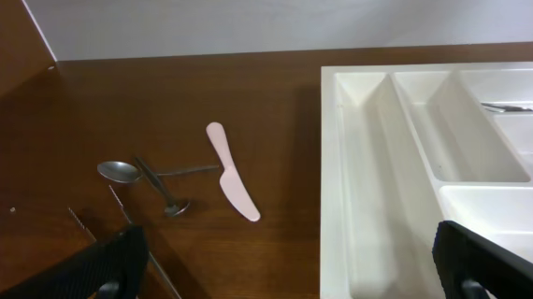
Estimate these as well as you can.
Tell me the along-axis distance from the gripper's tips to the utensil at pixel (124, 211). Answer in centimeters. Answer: Approximately 16.5cm.
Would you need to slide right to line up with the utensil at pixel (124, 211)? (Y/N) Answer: N.
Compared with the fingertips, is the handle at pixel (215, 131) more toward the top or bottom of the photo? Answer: The handle at pixel (215, 131) is closer to the top edge than the fingertips.
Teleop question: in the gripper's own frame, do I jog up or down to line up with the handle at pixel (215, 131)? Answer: For pointing at the handle at pixel (215, 131), the required vertical shift in the tool frame is down.
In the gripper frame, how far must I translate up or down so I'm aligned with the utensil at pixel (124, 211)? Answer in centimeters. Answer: For the arm to point straight at the utensil at pixel (124, 211), its up/down shift in the tool frame is 13.3cm down.
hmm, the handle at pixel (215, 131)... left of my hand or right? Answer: I'd say left.
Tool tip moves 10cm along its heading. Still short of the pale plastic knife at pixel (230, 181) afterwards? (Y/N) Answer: Y.
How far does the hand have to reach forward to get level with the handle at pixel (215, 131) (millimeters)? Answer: 291mm in the pointing direction.
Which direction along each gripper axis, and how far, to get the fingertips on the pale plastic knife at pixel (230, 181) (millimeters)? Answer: It's 68mm left, 120mm down and 199mm forward in the gripper's frame.
